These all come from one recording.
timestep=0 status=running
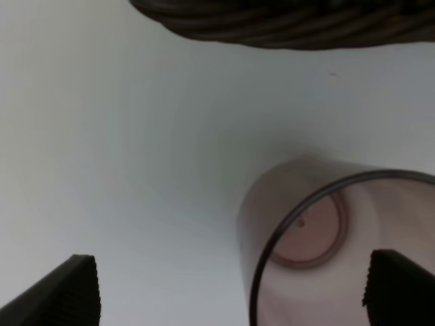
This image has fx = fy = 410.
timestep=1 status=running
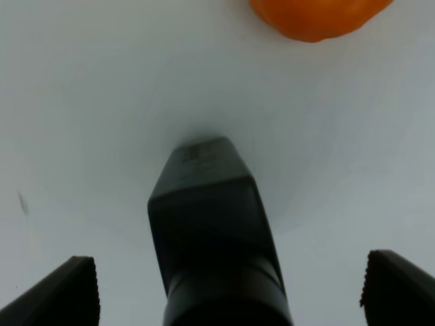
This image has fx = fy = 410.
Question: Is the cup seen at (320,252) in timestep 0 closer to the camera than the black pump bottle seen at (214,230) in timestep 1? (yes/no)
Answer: No.

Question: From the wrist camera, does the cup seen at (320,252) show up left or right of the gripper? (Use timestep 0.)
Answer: Right.

